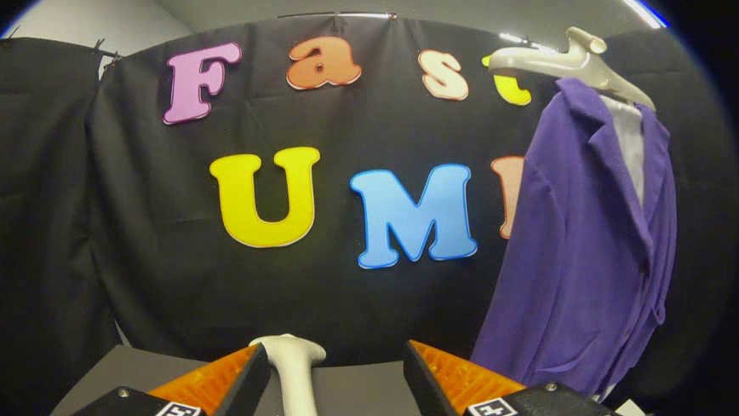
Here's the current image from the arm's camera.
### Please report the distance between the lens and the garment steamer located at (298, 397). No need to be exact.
23 cm

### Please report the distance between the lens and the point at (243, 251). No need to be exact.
68 cm

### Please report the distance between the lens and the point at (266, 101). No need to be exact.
70 cm

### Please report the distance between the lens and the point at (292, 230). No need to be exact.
71 cm

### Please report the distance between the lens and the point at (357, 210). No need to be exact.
74 cm

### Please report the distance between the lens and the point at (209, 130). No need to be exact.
66 cm

